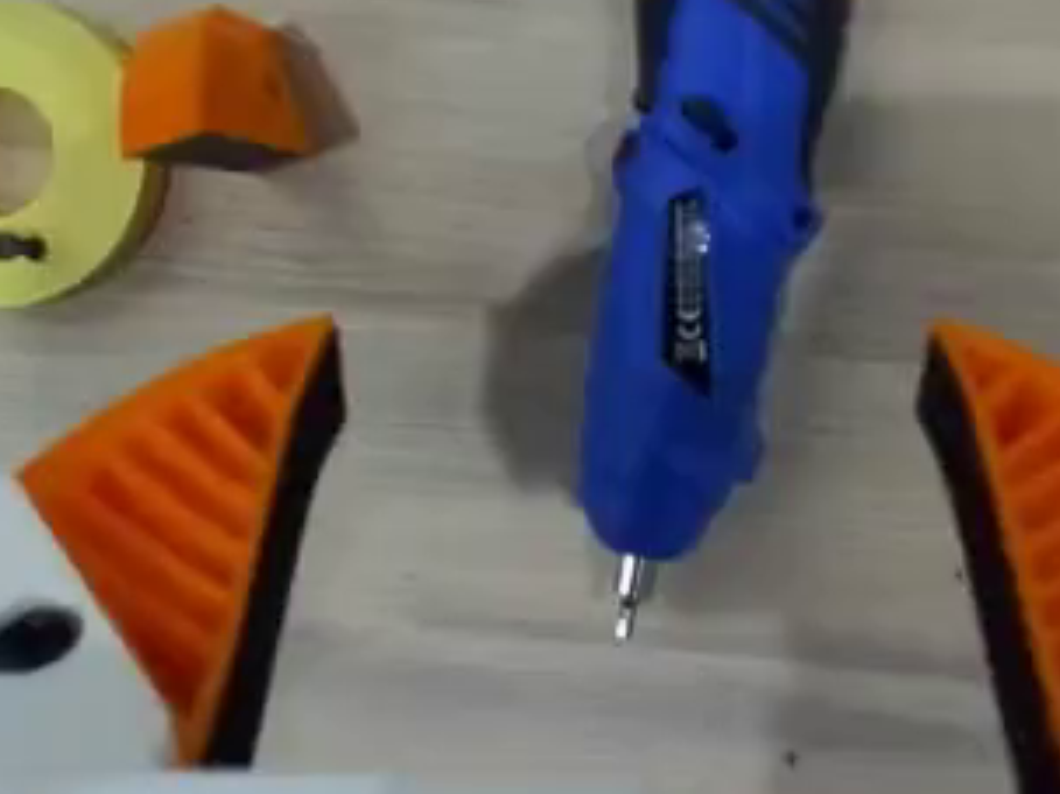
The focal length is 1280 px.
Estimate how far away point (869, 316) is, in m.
0.365
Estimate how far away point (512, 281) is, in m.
0.371
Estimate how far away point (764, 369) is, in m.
0.336
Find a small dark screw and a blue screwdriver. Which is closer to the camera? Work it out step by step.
Small dark screw: pixel (5, 243), depth ≈ 35.8 cm
Blue screwdriver: pixel (743, 19), depth ≈ 32.5 cm
Compare the depths: 32.5 < 35.8
Closer: blue screwdriver
